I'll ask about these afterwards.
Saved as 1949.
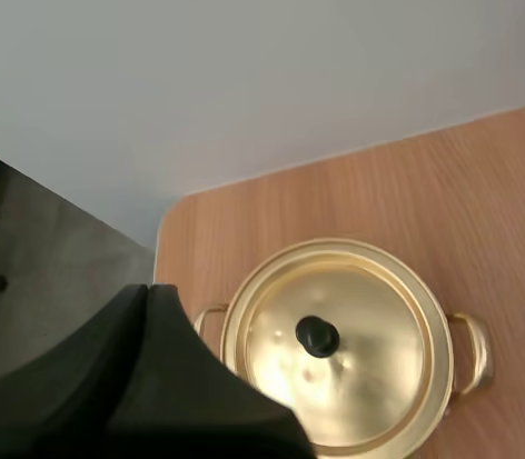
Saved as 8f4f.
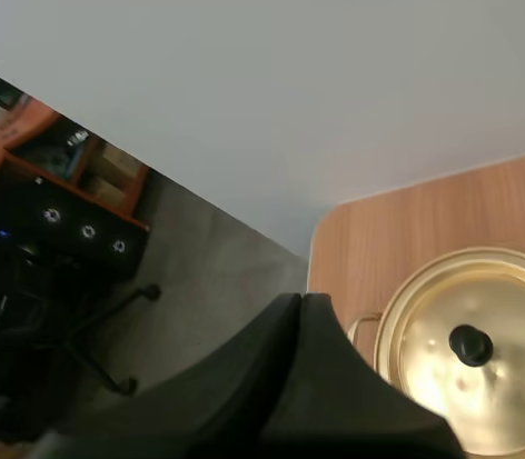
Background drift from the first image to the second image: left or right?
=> Right
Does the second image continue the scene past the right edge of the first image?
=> No
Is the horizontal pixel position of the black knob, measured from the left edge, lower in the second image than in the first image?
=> No
